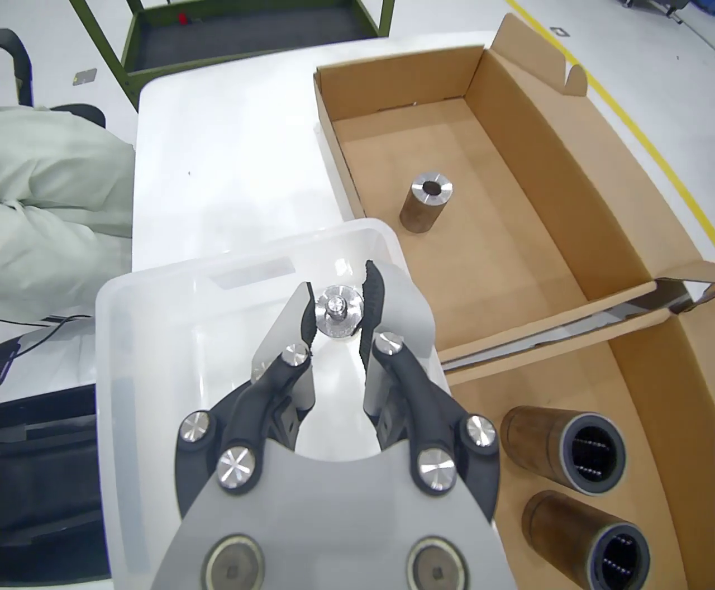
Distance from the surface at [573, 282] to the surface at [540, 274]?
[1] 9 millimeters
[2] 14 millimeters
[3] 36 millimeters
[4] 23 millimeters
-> [3] 36 millimeters
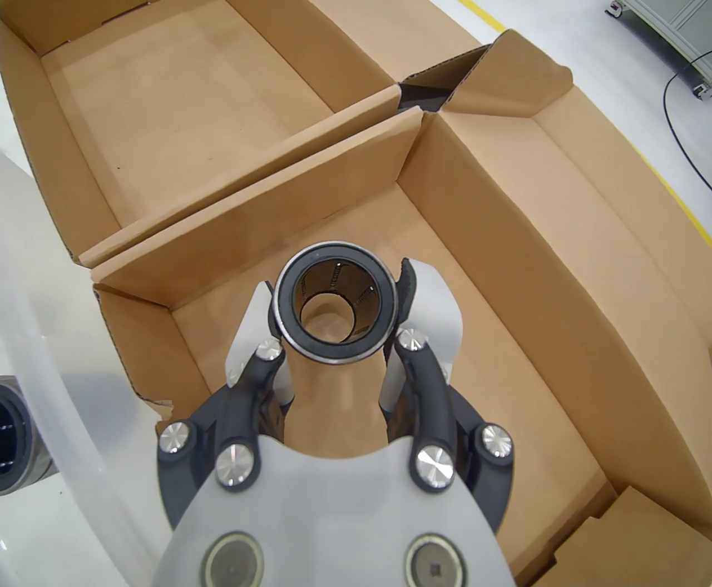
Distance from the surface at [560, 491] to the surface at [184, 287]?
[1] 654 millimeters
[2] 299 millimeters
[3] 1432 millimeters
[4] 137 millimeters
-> [2] 299 millimeters
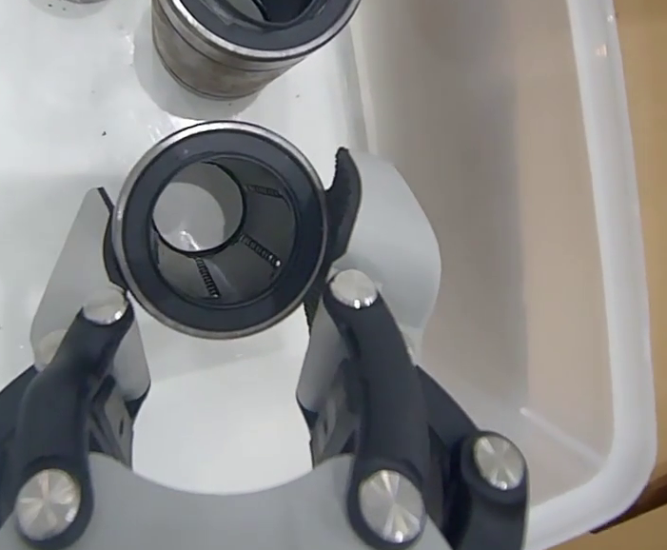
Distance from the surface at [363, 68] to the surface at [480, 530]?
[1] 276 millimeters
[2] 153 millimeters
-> [2] 153 millimeters
